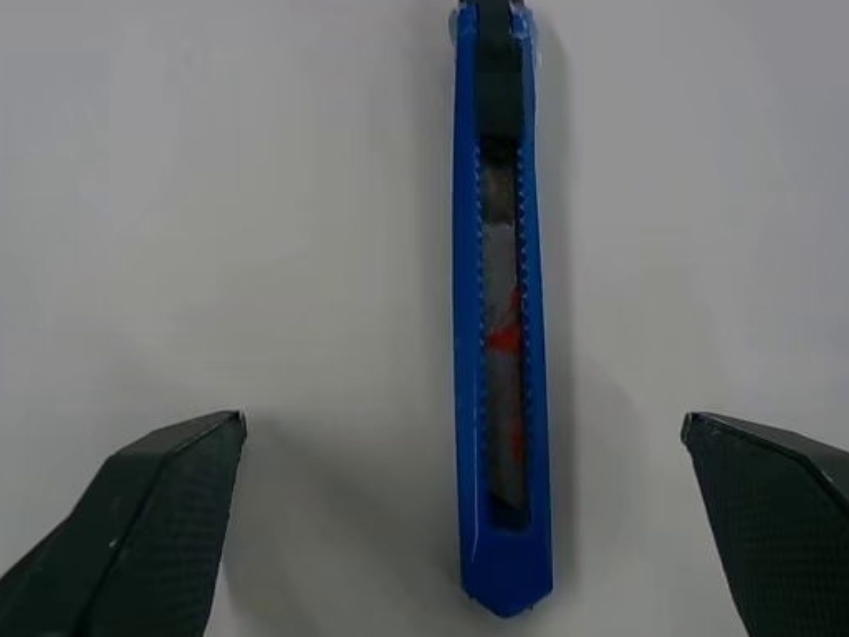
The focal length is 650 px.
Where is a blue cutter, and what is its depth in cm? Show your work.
Position in the image: (498, 318)
Edges: (455, 299), (542, 296)
Span in the image = √((542 − 455)² + (299 − 296)²) = 87 px
True span ≈ 1.5 cm
Depth = focal length × true span / span in the image = 650 × 1.5 / 87 = 11.2 cm
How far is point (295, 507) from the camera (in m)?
0.103
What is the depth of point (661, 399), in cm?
11.2
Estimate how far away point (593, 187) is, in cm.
11.8
